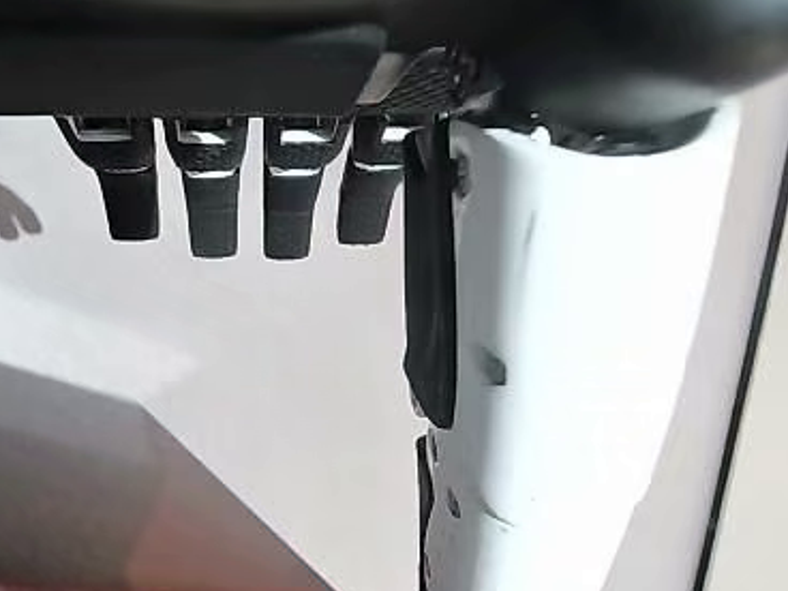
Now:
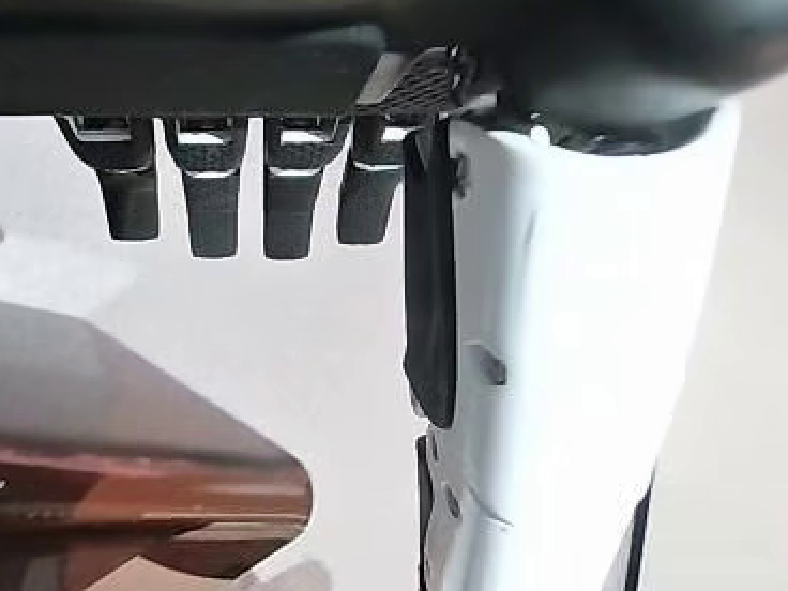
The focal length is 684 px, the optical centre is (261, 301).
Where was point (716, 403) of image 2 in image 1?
[768, 543]
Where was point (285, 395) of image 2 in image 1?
[326, 495]
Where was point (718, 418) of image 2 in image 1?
[770, 559]
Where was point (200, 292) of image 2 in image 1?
[253, 385]
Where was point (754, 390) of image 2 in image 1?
out of view
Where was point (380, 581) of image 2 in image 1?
out of view
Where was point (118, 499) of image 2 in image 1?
out of view
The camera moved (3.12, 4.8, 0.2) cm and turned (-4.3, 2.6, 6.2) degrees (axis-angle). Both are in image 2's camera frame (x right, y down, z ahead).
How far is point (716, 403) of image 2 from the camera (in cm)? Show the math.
In image 1: (768, 543)
Lens distortion: small
Without the rotation = (768, 543) rotated by (4.3, -2.6, -6.2) degrees = (731, 429)
Shift in y = 429 - 403 = 26 px
Pixels from centre = 429 - 301 = 128 px
Depth = (focal length * move down - pixels from centre * move ahead) / shift = (684 * 4.8 - 128 * 0.2) / 26 = (3283.2 - 25.6) / 26 = 3257.6 / 26 = 125.3 cm
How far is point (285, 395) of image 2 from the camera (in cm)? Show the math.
In image 1: (326, 495)
Lens distortion: small
Without the rotation = (326, 495) rotated by (4.3, -2.6, -6.2) degrees = (311, 434)
Shift in y = 434 - 395 = 39 px
Pixels from centre = 434 - 301 = 133 px
Depth = (focal length * move down - pixels from centre * move ahead) / shift = (684 * 4.8 - 133 * 0.2) / 39 = (3283.2 - 26.6) / 39 = 3256.6 / 39 = 83.5 cm
